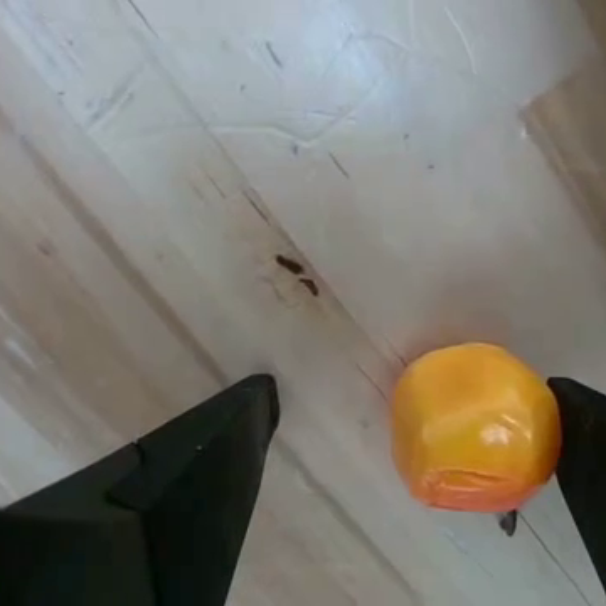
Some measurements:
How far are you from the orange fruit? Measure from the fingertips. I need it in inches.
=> From the fingertips, the distance to the orange fruit comes to 0.9 inches.
